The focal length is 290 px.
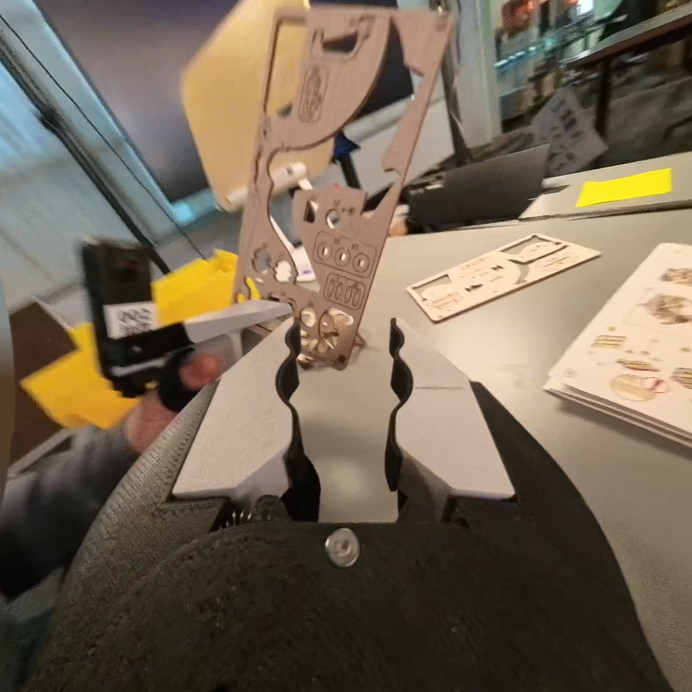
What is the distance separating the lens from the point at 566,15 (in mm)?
4054

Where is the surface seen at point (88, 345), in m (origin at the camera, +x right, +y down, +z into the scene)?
(-0.312, -0.001, 0.352)

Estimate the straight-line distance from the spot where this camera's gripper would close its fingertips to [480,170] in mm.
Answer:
508

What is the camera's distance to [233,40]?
0.451 metres

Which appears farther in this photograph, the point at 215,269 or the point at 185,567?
the point at 215,269

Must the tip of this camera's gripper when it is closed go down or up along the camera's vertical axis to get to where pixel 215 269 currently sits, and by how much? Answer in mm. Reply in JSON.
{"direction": "up", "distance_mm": 133}

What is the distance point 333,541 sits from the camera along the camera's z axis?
52 millimetres

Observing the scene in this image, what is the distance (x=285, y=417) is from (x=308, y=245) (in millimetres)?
112

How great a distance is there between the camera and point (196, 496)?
62 millimetres

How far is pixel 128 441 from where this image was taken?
0.198 meters

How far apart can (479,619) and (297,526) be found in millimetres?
31

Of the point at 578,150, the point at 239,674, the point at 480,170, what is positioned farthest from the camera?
the point at 578,150

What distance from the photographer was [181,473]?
6.7cm

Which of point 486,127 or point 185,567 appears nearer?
point 185,567

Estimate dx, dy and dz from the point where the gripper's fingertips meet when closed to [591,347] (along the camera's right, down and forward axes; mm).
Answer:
(155, 15, 30)

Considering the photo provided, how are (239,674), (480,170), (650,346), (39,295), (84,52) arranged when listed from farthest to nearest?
(39,295), (84,52), (480,170), (650,346), (239,674)

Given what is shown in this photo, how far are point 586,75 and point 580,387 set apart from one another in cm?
633.0

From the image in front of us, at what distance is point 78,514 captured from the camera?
218mm

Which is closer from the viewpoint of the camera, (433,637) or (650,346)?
(433,637)

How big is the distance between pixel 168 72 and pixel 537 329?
1617 millimetres

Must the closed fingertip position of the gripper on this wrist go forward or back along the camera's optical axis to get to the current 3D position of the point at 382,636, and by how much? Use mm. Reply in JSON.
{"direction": "back", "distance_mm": 112}

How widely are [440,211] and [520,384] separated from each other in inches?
18.50

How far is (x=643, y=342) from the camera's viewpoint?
0.173 metres

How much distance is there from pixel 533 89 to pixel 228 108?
5855 millimetres

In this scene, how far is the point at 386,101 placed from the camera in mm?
1722

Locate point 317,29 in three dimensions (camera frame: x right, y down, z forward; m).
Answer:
(-0.013, -0.149, 0.137)

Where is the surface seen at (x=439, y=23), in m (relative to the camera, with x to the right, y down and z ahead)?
(0.038, -0.132, 0.119)
